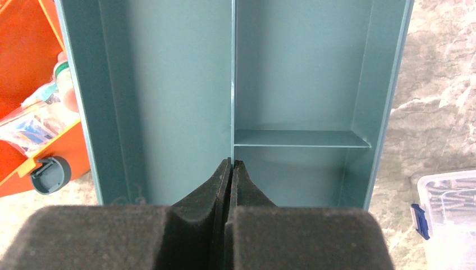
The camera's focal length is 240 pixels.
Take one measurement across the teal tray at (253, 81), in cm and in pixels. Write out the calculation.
Actual span: about 15.5 cm
Opposite edges: (79, 104), (390, 104)
Apparent span = 390 - 79 = 311 px
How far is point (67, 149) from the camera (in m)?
0.263
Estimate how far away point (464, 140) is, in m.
0.247
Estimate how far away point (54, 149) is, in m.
0.251
